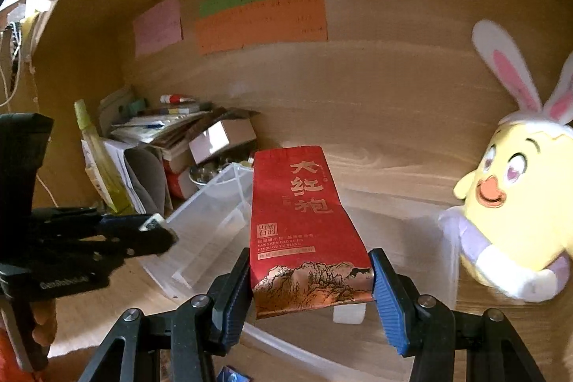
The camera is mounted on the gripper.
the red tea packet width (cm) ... 5
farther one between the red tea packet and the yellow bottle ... yellow bottle
